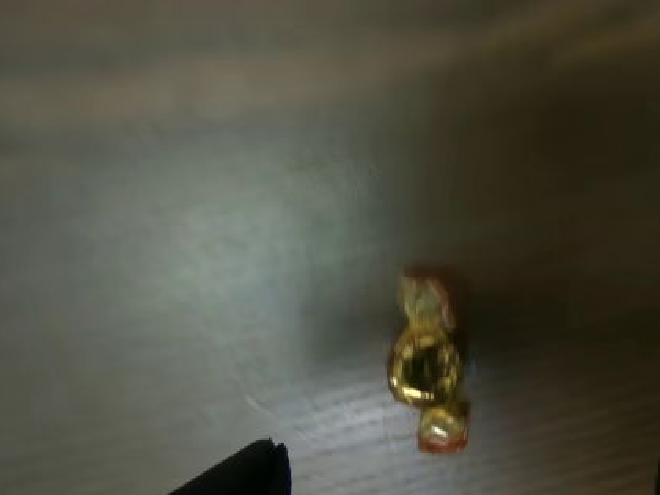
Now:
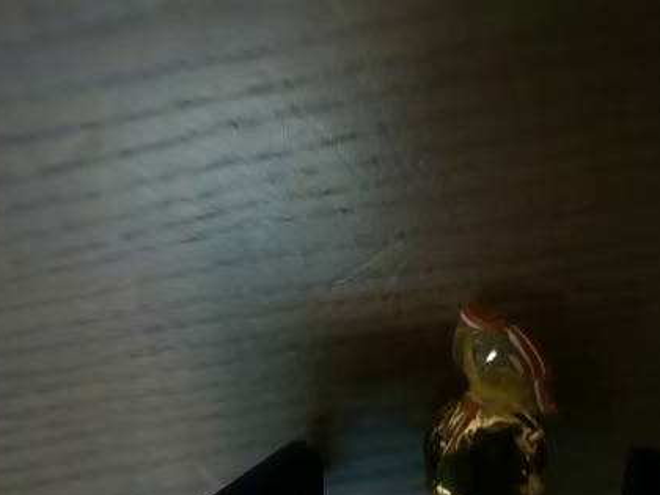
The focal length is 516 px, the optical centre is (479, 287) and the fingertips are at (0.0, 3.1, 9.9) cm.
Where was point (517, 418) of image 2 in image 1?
[438, 337]
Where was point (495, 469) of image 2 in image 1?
[427, 368]
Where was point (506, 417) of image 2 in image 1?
[431, 336]
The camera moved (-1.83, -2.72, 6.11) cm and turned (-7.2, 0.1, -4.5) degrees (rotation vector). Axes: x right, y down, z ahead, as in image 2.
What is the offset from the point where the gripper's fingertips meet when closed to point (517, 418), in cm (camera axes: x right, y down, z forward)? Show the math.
In image 1: (438, 337)
Lens distortion: small
Without the rotation = (438, 337) rotated by (7.2, -0.1, 4.5) degrees = (436, 269)
Disparity in y = 269 - 418 = -149 px
Pixels from centre = 269 - 287 = -18 px
Depth = (focal length · move down - pixels from centre · move ahead) / disparity = (516 · (-2.72) - (-18) · 6.11) / (-149) = (-1403.52 - (-109.98)) / (-149) = -1293.54 / (-149) = 8.7 cm
Right of the camera = (x - centre x) · depth / focal length = (517 - 479) · 8.7 / 516 = 0.6 cm
Down from the camera = (y - centre y) · depth / focal length = (418 - 287) · 8.7 / 516 = 2.2 cm
From the fingertips = (right, down, depth) - fingertips = (0.6, 2.2, 8.7) - (0.0, 3.1, 9.9) = (0.6, -0.9, -1.2) cm
Is that point where the fingertips would close? maybe
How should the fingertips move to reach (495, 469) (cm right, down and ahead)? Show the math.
In image 1: (427, 368)
Lens distortion: small
Without the rotation = (427, 368) rotated by (7.2, -0.1, 4.5) degrees = (423, 298)
Disparity in y = 298 - 469 = -171 px
Pixels from centre = 298 - 287 = 11 px
Depth = (focal length · move down - pixels from centre · move ahead) / disparity = (516 · (-2.72) - 11 · 6.11) / (-171) = (-1403.52 - 67.21) / (-171) = -1470.73 / (-171) = 8.6 cm
Right of the camera = (x - centre x) · depth / focal length = (495 - 479) · 8.6 / 516 = 0.3 cm
Down from the camera = (y - centre y) · depth / focal length = (469 - 287) · 8.6 / 516 = 3.0 cm
From the fingertips = (right, down, depth) - fingertips = (0.3, 3.0, 8.6) - (0.0, 3.1, 9.9) = (0.3, -0.1, -1.3) cm
Is that point where the fingertips would close? yes
